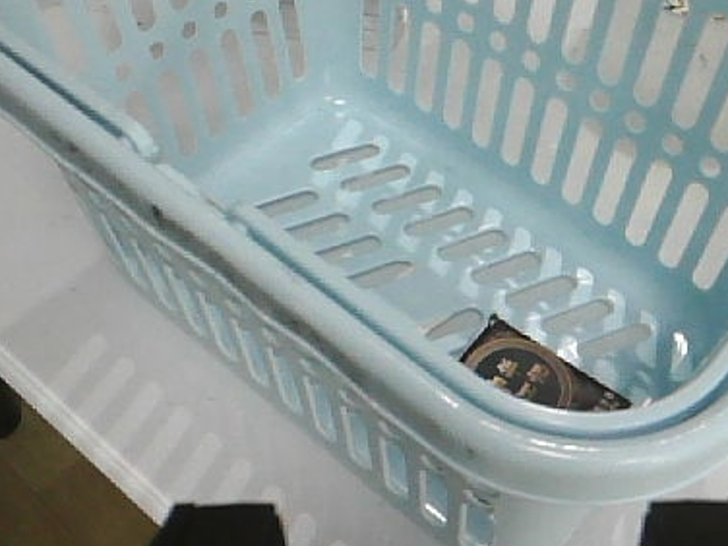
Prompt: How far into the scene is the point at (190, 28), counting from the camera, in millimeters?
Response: 455 mm

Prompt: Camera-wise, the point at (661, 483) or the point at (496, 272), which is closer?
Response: the point at (661, 483)

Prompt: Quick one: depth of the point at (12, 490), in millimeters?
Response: 1289 mm

